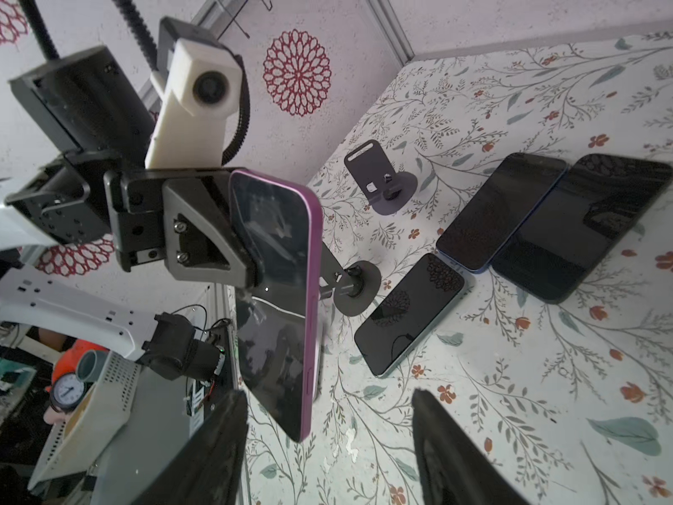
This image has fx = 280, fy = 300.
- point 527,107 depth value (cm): 38.3
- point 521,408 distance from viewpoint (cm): 23.7
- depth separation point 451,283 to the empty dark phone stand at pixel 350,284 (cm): 6.7
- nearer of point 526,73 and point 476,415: point 476,415
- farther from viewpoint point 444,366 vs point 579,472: point 444,366
